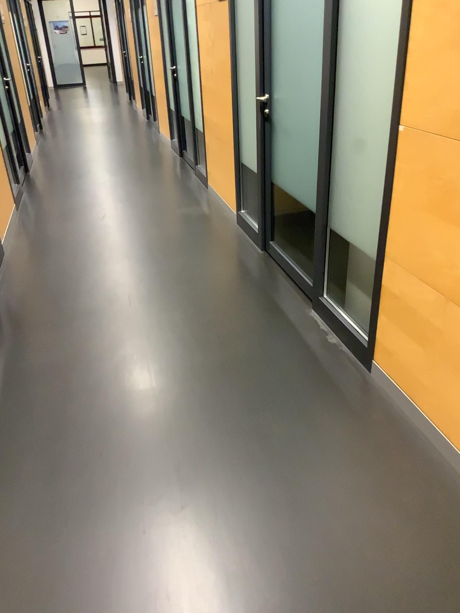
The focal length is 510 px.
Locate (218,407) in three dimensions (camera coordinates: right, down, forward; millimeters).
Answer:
(-46, 453, 2146)

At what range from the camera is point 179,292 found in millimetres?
3082

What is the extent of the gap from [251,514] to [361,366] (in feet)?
3.10

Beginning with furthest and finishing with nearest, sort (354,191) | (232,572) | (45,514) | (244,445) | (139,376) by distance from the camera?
1. (139,376)
2. (354,191)
3. (244,445)
4. (45,514)
5. (232,572)

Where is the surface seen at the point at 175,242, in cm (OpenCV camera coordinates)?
(-41, -43, 381)

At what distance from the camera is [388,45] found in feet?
5.79

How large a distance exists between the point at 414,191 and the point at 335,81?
0.79 metres

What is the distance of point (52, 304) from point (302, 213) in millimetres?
1929

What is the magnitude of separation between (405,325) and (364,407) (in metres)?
0.38

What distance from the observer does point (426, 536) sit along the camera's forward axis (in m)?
1.56

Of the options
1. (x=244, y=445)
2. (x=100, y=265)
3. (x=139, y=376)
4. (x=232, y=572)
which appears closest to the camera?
(x=232, y=572)

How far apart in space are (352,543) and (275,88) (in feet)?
8.22

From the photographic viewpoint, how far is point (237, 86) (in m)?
3.61

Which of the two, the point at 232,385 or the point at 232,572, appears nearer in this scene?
the point at 232,572

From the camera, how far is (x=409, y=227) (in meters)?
1.81

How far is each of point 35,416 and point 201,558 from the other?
99cm

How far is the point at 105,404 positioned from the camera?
219 centimetres

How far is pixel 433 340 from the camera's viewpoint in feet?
5.90

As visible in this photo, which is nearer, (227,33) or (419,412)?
(419,412)

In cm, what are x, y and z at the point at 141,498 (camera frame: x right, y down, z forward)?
(-30, 68, 174)

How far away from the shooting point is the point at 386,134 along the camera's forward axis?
6.05 feet

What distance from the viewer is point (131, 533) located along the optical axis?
63.4 inches

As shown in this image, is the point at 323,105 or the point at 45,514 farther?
the point at 323,105
